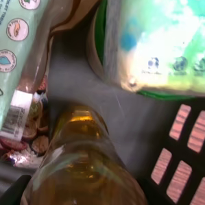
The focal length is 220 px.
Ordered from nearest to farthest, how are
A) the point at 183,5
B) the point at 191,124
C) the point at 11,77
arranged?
the point at 183,5 < the point at 11,77 < the point at 191,124

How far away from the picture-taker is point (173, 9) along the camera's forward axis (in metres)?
0.071

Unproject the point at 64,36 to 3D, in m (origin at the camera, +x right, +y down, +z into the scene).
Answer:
(-0.030, -0.052, 0.173)

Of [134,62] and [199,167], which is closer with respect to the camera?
[134,62]

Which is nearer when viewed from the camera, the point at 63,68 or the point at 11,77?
the point at 11,77

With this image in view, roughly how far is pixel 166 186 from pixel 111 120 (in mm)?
65

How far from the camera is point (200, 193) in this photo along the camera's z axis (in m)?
0.132

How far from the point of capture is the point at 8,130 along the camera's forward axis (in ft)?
0.488

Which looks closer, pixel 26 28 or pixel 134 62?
pixel 134 62

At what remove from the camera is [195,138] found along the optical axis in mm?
150

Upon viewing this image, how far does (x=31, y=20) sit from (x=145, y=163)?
0.459 ft

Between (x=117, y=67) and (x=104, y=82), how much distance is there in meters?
0.106

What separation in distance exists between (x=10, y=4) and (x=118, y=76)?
0.085 metres

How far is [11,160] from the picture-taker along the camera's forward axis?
0.541 feet

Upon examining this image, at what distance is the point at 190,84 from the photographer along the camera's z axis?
7.8cm

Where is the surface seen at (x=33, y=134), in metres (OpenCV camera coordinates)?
(-0.050, 0.023, 0.158)

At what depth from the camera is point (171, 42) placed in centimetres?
7.3

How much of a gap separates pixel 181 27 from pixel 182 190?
4.36 inches

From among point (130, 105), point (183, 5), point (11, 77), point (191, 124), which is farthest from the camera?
point (130, 105)

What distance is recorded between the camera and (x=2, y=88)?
0.119 meters

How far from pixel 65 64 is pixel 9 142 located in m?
0.074

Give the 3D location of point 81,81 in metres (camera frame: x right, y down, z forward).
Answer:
(-0.018, -0.017, 0.180)

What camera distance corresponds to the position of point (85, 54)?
0.177 m
